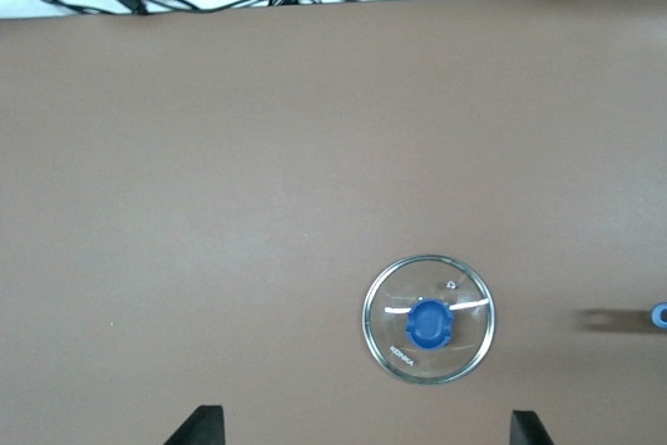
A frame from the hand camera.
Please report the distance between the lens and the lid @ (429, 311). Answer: It's about 58.8 cm away.
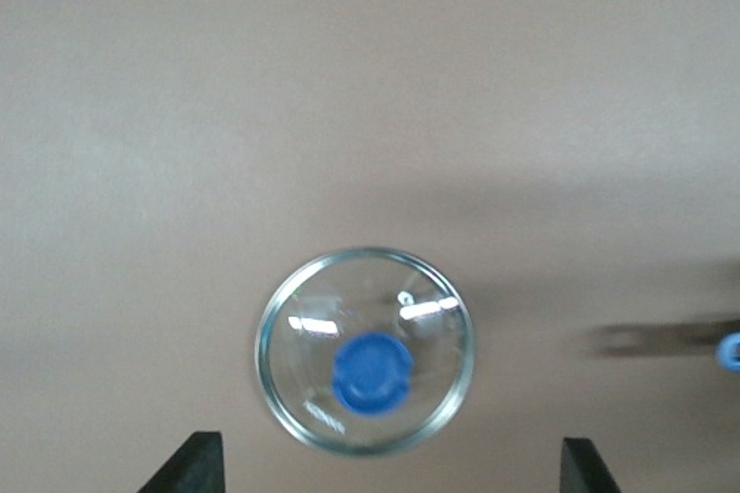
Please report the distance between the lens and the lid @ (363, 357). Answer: It's about 41.1 cm away.
